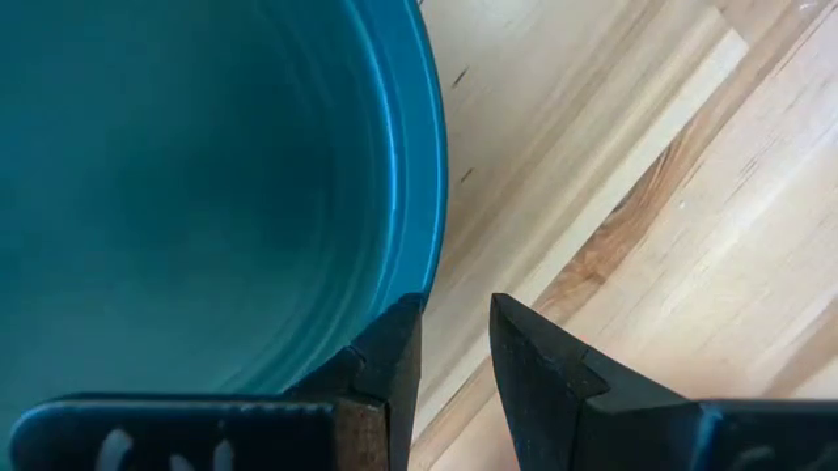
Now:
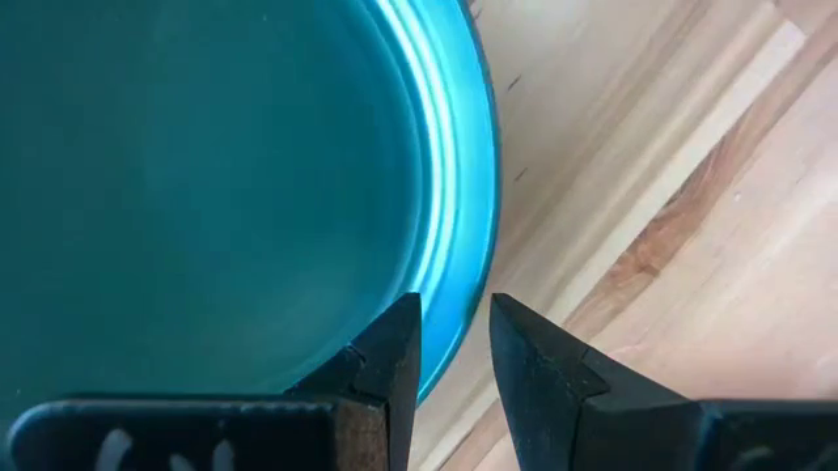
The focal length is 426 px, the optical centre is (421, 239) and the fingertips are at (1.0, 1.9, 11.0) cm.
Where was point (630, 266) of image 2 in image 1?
[577, 274]
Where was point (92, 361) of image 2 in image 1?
out of view
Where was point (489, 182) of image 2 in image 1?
[435, 177]
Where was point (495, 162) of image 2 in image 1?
[442, 158]
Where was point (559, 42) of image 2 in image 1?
[508, 37]
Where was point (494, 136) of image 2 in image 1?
[440, 131]
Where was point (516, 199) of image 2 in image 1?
[462, 200]
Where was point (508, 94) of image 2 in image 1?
[454, 90]
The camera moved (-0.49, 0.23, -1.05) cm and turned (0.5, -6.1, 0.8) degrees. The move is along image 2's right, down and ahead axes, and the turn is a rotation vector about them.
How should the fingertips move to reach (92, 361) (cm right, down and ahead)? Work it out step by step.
In image 1: out of view, so can't triangulate
Depth ≈ 14.4 cm
Right of the camera ≈ -11.3 cm
Down from the camera ≈ 4.2 cm
Offset = (right, down, depth) − fingertips = (-11.3, 4.2, 14.4) − (1.0, 1.9, 11.0) = (-12.3, 2.3, 3.4) cm
If I closed now, would that point be between the fingertips? no
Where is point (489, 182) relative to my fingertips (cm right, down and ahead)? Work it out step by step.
In image 1: (435, 177)
Lens distortion: small
Corrected for the turn = (435, 177) rotated by (-0.5, 6.1, -0.8) degrees = (480, 180)
Parallax in x = 480 − 489 = -9 px, too small to triangulate
Depth ≈ 12.6 cm
Right of the camera = (x − centre x) × depth / focal length = (489 − 421) × 12.6 / 426 = 2.0 cm
Down from the camera = (y − centre y) × depth / focal length = (182 − 239) × 12.6 / 426 = -1.7 cm
Offset = (right, down, depth) − fingertips = (2.0, -1.7, 12.6) − (1.0, 1.9, 11.0) = (1.0, -3.6, 1.6) cm
If I closed now, would that point be between the fingertips? no
